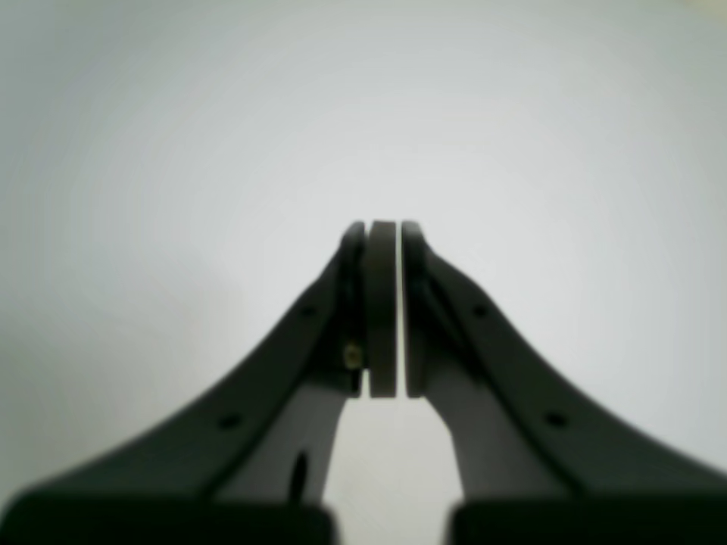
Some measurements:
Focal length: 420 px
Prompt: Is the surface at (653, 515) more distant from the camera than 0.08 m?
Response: No.

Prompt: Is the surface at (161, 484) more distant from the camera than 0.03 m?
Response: Yes.

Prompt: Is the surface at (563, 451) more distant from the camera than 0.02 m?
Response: Yes.

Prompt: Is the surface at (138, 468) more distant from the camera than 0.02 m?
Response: Yes.

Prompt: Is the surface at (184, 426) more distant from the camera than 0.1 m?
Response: No.

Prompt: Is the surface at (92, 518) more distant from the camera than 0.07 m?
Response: No.

